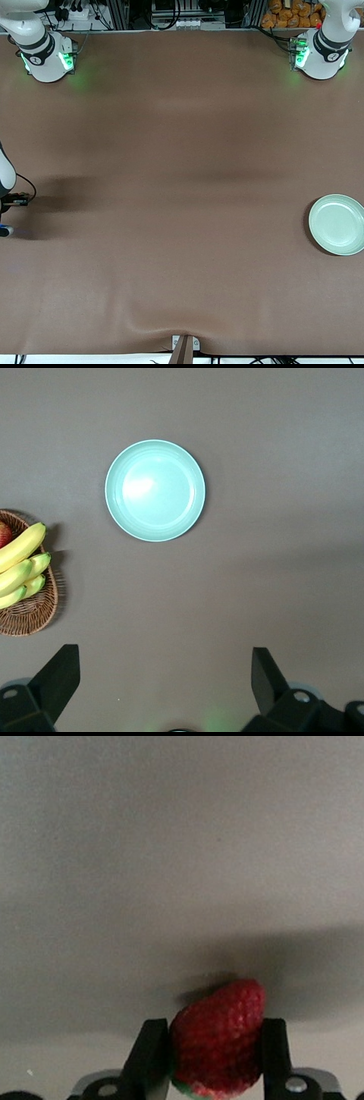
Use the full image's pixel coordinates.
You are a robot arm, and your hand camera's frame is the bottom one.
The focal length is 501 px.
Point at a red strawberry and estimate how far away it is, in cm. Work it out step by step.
Position in the image: (217, 1040)
Edge pixels: (170, 1036), (260, 1043)
Span in pixels = sqrt((260 - 170)**2 + (1043 - 1036)**2) = 90 px
Actual span ~ 2.7 cm
Distance from the camera = focal length * actual span / span in pixels = 501 * 2.7 / 90 = 15.0 cm
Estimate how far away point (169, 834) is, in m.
0.13
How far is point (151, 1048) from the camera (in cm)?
13.9
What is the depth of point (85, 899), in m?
0.14
